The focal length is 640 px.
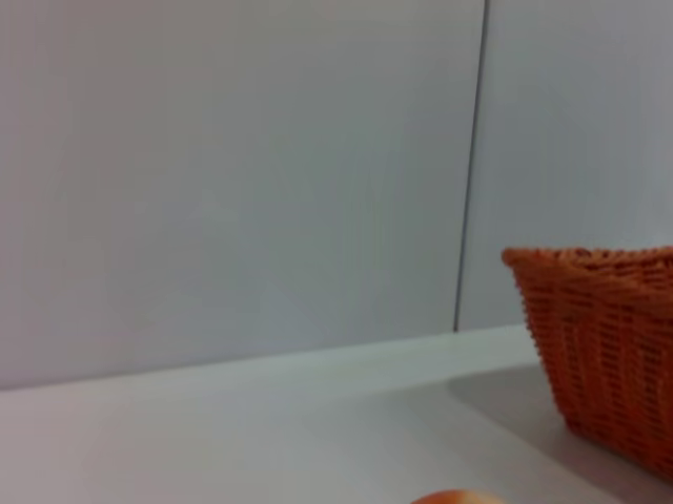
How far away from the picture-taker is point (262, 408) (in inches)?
18.22

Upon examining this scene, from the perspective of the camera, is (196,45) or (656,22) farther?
(656,22)

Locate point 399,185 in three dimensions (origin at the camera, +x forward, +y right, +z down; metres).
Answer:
(0.574, 0.062, -0.063)

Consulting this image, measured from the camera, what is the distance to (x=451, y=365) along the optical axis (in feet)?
1.852

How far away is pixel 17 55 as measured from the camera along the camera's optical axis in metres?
0.424

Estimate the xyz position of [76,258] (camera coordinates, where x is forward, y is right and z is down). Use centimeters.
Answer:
(46.9, -18.4, 0.3)

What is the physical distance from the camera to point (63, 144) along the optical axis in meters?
0.449

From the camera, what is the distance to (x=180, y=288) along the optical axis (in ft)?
1.667

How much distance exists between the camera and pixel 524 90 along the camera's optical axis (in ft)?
1.985

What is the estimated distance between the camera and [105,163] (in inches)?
18.24

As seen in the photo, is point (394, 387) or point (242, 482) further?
point (394, 387)

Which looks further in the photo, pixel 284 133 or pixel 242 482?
pixel 284 133

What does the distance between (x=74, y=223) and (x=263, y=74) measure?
180mm

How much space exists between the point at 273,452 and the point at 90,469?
108 mm

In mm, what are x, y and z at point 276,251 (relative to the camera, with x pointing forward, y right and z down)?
(537, -45, -3)

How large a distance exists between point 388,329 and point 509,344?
122 mm

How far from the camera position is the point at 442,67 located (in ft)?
1.852

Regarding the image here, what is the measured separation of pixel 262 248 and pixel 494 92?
259 mm

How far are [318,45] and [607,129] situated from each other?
33.2 centimetres

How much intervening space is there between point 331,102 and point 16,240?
26.0cm

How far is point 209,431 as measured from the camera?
42.8 centimetres
